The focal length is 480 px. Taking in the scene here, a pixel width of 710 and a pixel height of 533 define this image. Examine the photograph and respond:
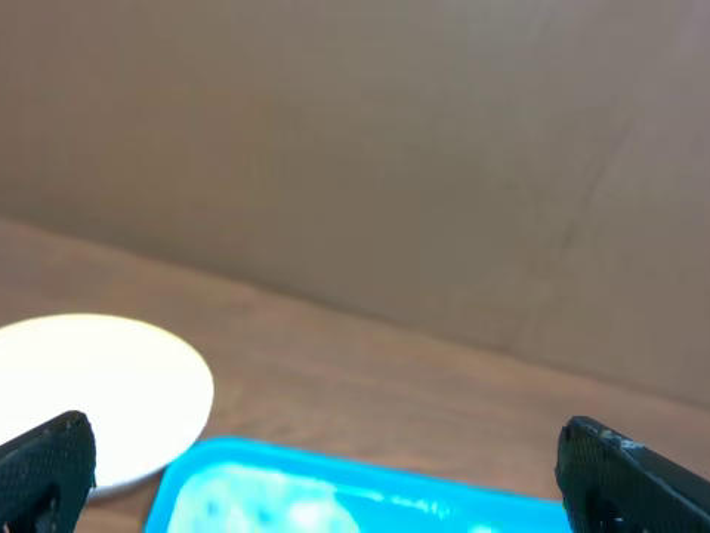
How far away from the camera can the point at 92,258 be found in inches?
23.02

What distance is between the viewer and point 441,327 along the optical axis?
68.2 cm

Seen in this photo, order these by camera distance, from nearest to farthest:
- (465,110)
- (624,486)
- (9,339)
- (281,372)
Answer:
(624,486), (9,339), (281,372), (465,110)

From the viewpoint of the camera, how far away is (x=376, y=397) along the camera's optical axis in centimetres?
50.7

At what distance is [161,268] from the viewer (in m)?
0.62

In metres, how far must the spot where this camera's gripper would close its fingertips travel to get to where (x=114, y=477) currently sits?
0.26

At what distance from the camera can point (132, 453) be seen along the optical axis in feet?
1.06

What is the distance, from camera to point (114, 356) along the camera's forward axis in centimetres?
41.2

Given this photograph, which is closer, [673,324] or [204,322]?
[204,322]

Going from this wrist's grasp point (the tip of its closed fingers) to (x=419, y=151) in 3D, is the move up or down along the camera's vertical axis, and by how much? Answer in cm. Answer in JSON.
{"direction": "up", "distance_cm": 17.2}

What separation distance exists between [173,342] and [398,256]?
315 mm

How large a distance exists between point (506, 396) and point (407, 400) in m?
0.15

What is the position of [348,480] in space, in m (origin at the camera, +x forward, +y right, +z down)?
(0.376, -0.006, 0.168)

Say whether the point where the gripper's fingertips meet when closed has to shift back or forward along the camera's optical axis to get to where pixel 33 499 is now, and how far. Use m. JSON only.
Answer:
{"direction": "back", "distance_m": 0.021}

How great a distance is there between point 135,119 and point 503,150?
1.479 ft

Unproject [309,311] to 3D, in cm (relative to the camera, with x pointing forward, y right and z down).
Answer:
(63.6, -6.1, 6.0)

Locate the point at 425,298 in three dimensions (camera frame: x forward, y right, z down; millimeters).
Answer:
(664, 95, 44)

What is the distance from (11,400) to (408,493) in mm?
311

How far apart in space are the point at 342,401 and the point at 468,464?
0.432 ft

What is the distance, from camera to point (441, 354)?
641 millimetres

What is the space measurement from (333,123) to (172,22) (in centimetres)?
21.5

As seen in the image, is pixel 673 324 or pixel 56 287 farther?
pixel 673 324

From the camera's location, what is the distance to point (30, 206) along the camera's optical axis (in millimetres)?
628

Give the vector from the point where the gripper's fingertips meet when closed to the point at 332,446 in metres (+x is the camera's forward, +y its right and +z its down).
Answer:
(0.325, -0.014, 0.124)

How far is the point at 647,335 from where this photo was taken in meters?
0.69

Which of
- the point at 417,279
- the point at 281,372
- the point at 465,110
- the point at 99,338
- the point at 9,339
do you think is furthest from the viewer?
the point at 417,279

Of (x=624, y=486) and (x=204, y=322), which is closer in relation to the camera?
(x=624, y=486)
